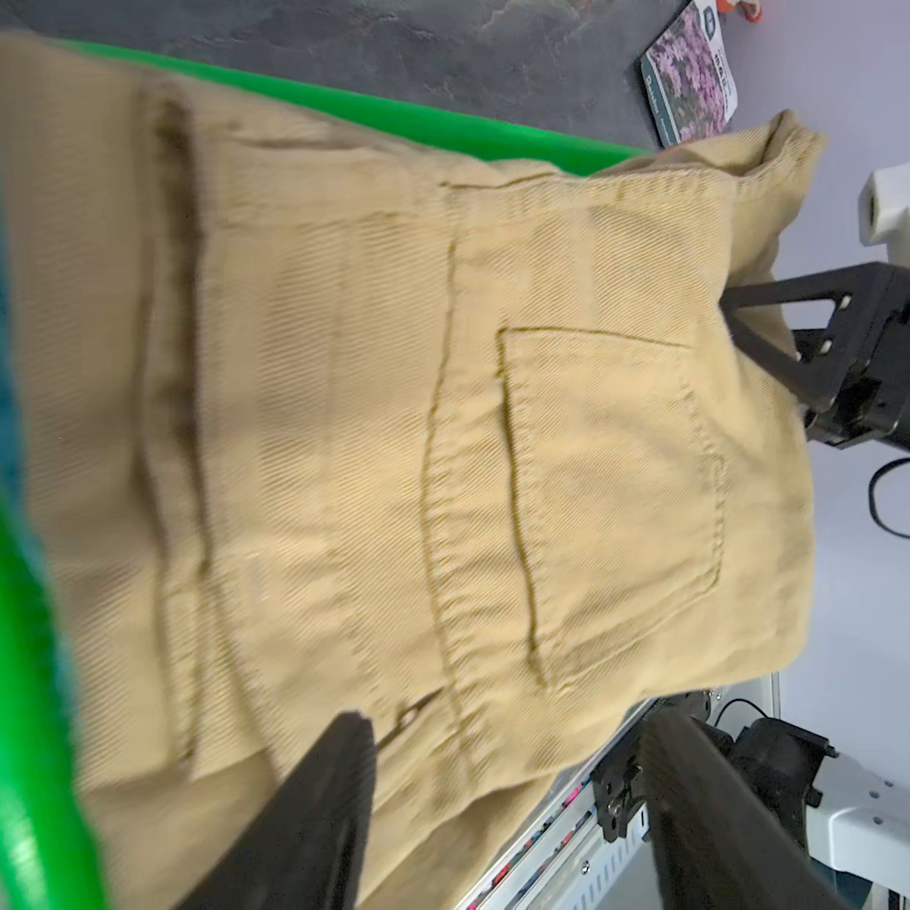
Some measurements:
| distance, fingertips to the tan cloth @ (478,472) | 9.0 cm |
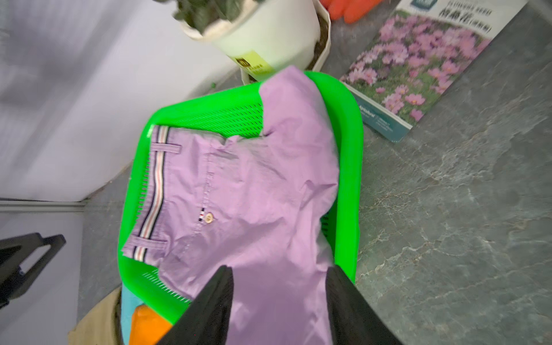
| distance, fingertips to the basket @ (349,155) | 10.3 cm |
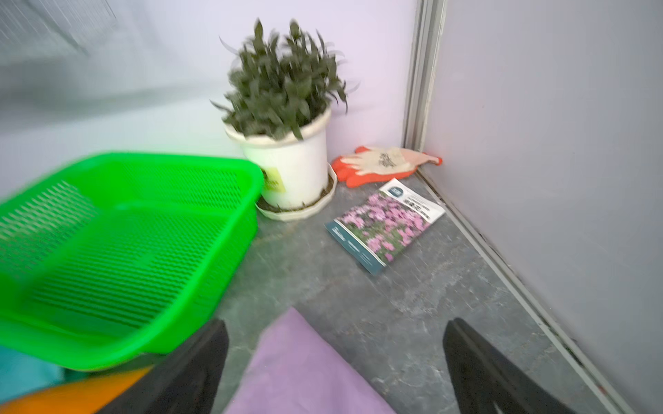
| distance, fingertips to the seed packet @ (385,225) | 28.1 cm |
